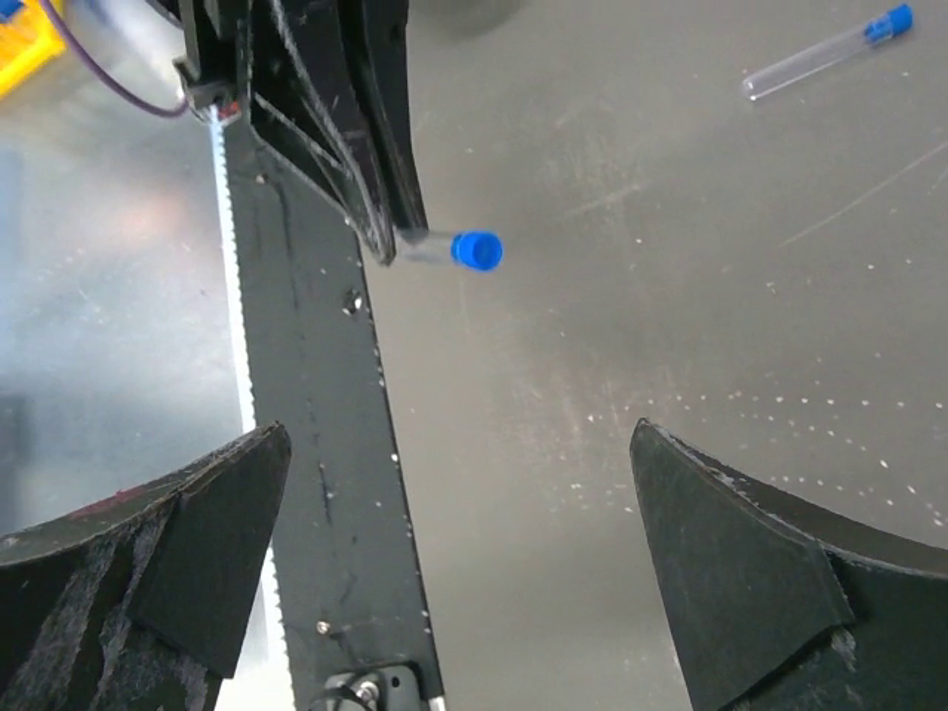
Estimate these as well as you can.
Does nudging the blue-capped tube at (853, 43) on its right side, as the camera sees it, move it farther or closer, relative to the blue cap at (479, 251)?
closer
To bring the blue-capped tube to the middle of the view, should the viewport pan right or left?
right
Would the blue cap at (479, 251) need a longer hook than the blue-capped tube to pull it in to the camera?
no
